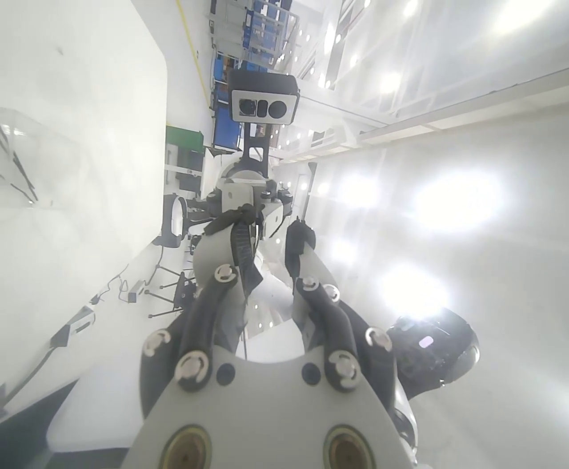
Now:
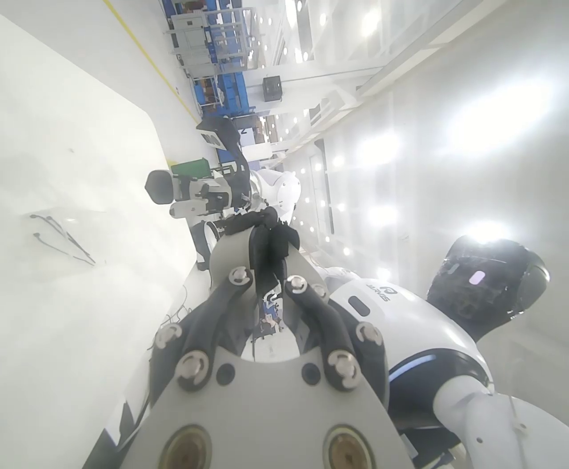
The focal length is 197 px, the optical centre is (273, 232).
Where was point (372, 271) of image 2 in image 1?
hidden
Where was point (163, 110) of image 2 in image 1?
[173, 65]
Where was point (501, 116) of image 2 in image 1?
[460, 206]
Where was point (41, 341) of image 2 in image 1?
out of view
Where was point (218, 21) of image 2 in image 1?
[263, 12]
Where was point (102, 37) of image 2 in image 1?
out of view
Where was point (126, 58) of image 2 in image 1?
out of view
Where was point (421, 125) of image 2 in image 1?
[400, 187]
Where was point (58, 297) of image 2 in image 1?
out of view
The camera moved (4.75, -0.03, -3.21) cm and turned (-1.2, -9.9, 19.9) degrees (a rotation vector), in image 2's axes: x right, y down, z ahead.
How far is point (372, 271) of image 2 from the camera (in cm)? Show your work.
In image 1: hidden, so can't triangulate
Depth ≈ 480.2 cm
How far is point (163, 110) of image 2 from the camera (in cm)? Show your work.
In image 1: (173, 65)
Lens distortion: small
Without the rotation = (173, 65) rotated by (1.2, 9.9, -19.9) degrees = (165, 109)
Disparity in x = 165 - 163 = 2 px, too small to triangulate
Depth ≈ 270.2 cm
